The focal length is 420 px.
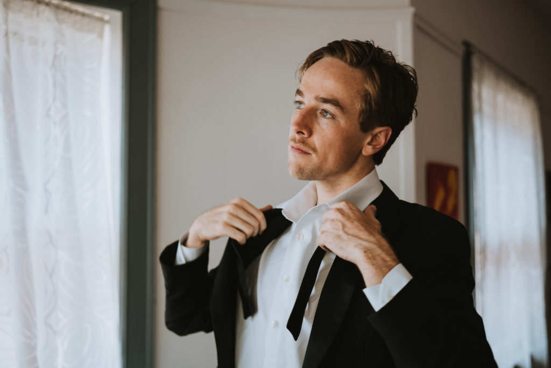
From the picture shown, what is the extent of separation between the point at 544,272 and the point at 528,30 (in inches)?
94.0

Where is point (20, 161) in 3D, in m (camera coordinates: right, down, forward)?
(-0.99, -0.09, 1.61)

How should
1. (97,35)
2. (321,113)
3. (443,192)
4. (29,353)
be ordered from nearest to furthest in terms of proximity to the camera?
(321,113)
(29,353)
(97,35)
(443,192)

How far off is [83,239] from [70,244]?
63 millimetres

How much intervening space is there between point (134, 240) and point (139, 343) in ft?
1.53

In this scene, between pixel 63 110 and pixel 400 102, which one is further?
pixel 63 110

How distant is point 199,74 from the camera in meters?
2.05

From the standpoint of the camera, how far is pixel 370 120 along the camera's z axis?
3.98ft

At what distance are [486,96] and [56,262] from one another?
3.14m

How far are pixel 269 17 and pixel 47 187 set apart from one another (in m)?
1.33

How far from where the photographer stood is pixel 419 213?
113 cm

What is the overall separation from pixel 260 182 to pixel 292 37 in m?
0.78

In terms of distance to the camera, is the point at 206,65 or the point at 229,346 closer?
the point at 229,346

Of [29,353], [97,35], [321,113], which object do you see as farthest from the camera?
[97,35]

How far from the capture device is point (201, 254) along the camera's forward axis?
1288mm

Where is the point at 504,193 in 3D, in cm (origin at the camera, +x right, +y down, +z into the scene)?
(189, 8, 344)

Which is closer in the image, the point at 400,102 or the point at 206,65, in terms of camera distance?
the point at 400,102

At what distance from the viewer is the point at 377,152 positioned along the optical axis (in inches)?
51.5

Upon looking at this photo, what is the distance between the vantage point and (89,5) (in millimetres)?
1800

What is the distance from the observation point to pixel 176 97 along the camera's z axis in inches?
79.4

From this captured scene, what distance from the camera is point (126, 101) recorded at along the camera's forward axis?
6.20ft

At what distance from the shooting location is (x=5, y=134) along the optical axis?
5.19 ft

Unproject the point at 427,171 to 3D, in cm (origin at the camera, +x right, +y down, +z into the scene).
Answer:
(92, -8, 253)
